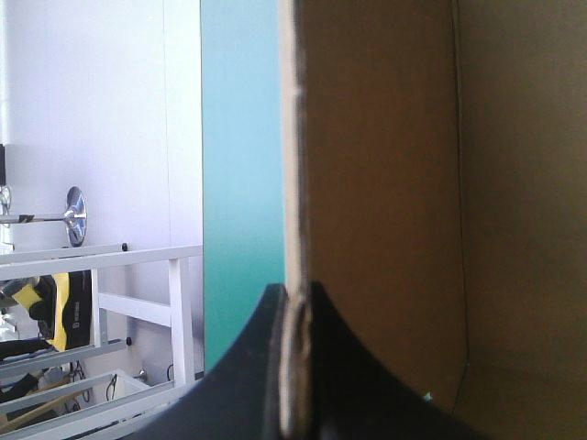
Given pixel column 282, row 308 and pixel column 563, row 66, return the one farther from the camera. Pixel column 563, row 66.
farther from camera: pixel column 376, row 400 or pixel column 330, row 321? Pixel column 330, row 321.
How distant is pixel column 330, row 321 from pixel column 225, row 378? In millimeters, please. 27 mm.
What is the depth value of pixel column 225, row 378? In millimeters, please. 75 mm.
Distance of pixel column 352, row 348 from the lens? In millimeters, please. 84 mm.
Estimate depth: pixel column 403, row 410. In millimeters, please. 64 mm.
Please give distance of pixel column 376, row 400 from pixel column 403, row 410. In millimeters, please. 4 mm.
